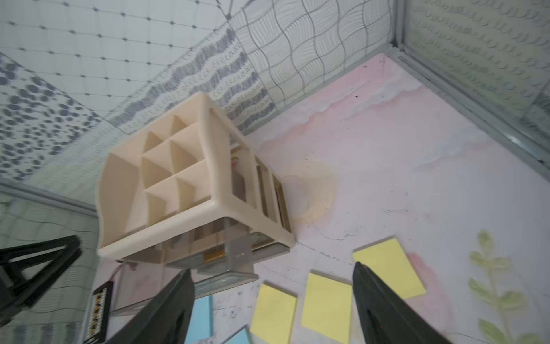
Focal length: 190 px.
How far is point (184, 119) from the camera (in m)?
0.299
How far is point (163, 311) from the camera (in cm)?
7.3
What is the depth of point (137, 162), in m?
0.349
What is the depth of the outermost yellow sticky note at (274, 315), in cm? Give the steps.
Real size ≈ 7.7 cm
Endpoints: (254, 311), (293, 320)
Size in pixels = √((293 − 254)² + (320 − 311)²) = 40 px
Distance from the camera = focal length × real size ÷ size in pixels = 190 × 7.7 ÷ 40 = 36.6 cm
